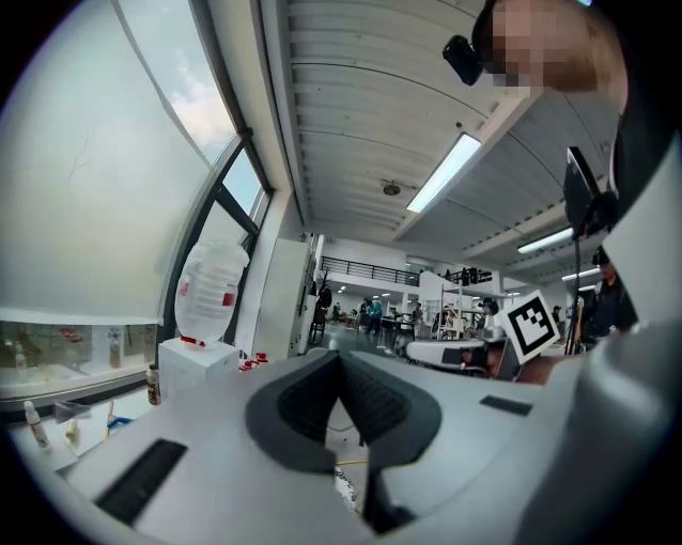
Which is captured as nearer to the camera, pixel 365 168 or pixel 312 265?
pixel 365 168

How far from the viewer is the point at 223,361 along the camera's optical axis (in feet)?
1.823

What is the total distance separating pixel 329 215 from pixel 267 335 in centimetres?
237.5

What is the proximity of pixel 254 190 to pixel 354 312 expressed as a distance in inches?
148.34

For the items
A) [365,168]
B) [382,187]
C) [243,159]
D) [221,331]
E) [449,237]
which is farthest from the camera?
[449,237]

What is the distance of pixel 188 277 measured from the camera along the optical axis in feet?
1.630

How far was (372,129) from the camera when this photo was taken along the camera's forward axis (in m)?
1.283

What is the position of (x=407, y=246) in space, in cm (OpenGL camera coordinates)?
(141.3, 55.5, -325.2)

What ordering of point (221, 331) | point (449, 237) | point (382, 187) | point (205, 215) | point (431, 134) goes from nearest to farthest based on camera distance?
point (221, 331)
point (205, 215)
point (431, 134)
point (382, 187)
point (449, 237)

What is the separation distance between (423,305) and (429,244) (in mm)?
2010

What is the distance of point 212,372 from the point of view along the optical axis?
46.8 cm

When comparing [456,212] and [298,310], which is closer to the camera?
[298,310]

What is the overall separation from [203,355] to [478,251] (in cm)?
440.2

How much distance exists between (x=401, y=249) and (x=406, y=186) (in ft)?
4.898

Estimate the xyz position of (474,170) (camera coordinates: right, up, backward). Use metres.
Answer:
(1.563, 1.201, -1.389)

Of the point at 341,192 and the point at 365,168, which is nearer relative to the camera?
the point at 365,168

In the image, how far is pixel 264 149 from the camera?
1.340m

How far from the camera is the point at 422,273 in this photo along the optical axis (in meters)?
4.460

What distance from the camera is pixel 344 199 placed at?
249.0 cm

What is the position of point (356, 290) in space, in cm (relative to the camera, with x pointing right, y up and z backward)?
(44.3, -50.7, -457.9)

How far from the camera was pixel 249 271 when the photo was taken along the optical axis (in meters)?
1.733

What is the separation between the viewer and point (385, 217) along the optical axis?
2784 millimetres

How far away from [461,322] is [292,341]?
305.7 cm
